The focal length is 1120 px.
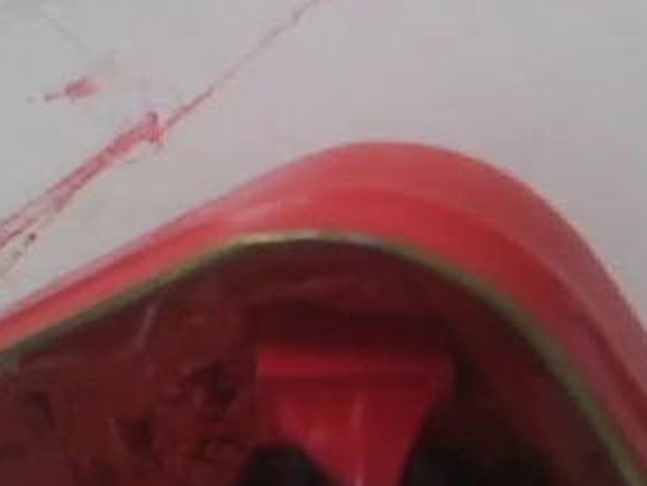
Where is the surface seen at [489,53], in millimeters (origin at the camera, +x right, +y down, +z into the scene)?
(27, -31, 186)

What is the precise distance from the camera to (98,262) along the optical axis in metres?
0.188

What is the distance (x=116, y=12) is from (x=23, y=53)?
1.7 cm

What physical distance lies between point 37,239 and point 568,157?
9.1 centimetres

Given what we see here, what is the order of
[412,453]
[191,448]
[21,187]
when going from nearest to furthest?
[412,453], [191,448], [21,187]

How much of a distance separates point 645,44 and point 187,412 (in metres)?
0.097

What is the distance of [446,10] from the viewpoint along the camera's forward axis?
0.606 feet

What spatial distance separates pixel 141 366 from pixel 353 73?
6.5 cm

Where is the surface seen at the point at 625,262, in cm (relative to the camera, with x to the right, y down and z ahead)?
(5.1, 0.3, 18.9)

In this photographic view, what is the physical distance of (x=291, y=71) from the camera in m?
0.186

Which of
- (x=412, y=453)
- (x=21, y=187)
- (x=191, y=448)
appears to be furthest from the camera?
(x=21, y=187)

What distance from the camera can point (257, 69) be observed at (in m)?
0.186

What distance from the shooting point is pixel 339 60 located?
18.6cm

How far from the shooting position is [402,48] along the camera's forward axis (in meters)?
0.186

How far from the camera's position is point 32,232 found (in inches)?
7.56

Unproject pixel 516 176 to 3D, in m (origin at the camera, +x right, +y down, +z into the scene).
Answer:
(0.032, -0.011, 0.188)

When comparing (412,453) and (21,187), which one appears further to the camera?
(21,187)

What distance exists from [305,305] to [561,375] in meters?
0.033

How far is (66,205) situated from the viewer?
0.191 meters

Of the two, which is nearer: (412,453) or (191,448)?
(412,453)

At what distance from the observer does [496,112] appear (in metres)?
0.187
